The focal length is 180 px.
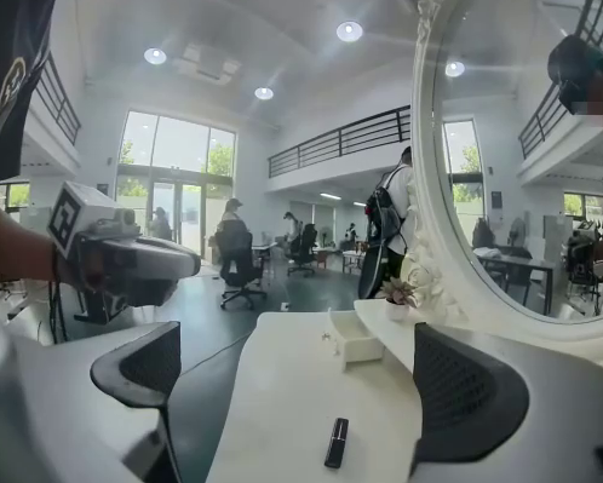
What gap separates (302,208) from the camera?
633.3 centimetres

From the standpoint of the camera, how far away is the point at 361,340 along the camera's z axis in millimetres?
349

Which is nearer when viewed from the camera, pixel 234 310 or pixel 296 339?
pixel 296 339

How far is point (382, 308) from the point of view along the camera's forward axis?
0.45 m

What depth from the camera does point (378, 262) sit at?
121.1 centimetres

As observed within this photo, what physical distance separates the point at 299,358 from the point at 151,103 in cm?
620.6

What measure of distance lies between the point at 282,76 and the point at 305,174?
275.0 cm

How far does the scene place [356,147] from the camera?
3.91 m

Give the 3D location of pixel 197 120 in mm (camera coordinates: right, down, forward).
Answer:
(-2930, -3423, 4163)

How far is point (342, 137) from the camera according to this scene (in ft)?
13.48

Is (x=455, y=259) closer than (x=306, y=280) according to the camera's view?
Yes

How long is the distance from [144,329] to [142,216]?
5.50 meters

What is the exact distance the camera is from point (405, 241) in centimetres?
119.7

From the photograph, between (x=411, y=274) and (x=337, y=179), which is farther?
(x=337, y=179)

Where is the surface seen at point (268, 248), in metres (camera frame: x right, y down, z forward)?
(-0.570, 0.127, 3.099)

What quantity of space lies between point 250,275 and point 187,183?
3.87 meters

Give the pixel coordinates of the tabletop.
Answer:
(262, 409)

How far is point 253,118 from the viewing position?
522.4 cm
